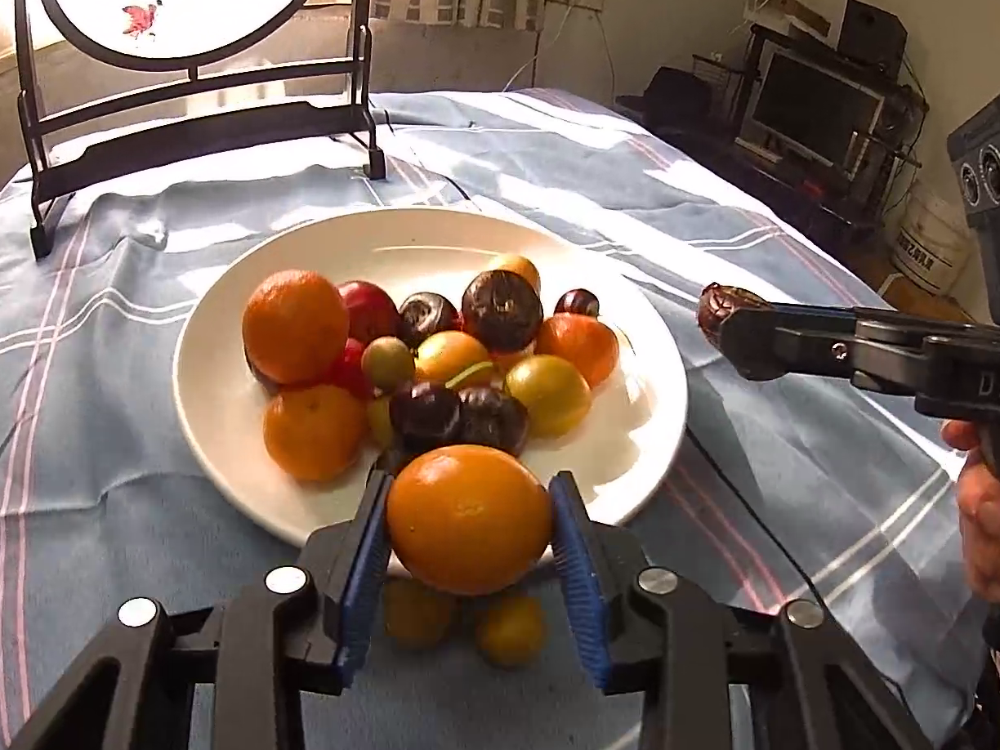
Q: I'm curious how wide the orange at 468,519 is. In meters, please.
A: approximately 0.037 m
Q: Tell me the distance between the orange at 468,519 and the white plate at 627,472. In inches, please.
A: approximately 5.1 in
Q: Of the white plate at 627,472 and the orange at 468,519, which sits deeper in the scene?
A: the white plate
